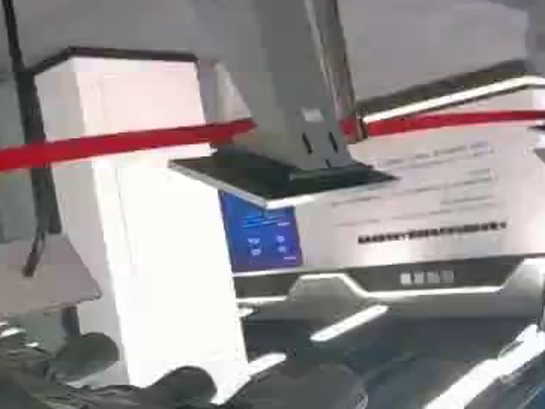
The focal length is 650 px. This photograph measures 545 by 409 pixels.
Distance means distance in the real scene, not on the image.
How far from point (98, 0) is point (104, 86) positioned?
0.805 metres

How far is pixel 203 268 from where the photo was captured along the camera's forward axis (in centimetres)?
385.4

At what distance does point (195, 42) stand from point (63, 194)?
1.138 m

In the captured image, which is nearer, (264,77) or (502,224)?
(264,77)

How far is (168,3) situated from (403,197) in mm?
4073

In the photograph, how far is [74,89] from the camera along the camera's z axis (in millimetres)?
3405

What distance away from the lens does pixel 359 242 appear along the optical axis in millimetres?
6868

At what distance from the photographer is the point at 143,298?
11.542 feet

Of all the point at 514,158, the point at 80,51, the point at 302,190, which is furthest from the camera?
the point at 514,158

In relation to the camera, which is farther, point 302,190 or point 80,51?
point 80,51

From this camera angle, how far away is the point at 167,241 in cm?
368.8

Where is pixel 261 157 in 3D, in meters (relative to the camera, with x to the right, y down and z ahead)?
(-0.029, -0.106, 1.476)

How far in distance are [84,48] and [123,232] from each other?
1.000 m

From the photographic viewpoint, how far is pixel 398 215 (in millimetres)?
6624

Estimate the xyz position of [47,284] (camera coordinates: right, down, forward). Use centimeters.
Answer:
(-53.0, 18.9, 147.1)

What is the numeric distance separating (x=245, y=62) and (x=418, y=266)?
5340 millimetres

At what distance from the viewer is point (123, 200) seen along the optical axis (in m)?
3.504

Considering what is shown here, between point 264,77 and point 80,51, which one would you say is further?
point 80,51

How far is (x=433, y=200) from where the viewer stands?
6423mm

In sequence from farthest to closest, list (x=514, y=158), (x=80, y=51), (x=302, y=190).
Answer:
1. (x=514, y=158)
2. (x=80, y=51)
3. (x=302, y=190)

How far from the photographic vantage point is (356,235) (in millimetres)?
6865

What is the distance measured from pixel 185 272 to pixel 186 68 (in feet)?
4.050

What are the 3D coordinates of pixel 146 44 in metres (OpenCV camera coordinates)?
(-0.690, -0.866, 3.484)
